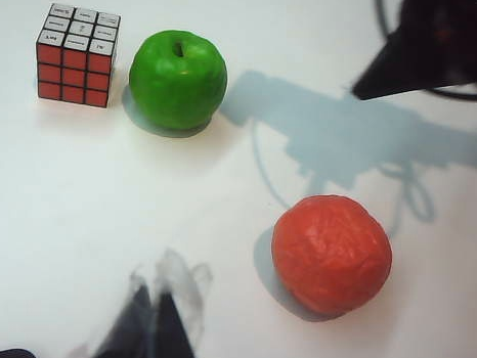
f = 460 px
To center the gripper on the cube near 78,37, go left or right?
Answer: left
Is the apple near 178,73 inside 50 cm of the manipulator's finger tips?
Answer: yes
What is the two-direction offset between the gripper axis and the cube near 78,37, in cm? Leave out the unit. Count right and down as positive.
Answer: [-8.6, 3.9]
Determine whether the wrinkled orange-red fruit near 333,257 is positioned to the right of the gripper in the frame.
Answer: yes
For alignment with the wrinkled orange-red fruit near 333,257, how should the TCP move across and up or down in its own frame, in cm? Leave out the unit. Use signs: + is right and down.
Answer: [8.6, 12.0]
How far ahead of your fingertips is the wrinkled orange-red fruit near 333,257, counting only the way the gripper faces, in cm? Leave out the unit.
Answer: 13.3
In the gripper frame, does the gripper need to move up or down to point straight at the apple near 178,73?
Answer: down
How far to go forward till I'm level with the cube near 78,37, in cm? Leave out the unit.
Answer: 28.3
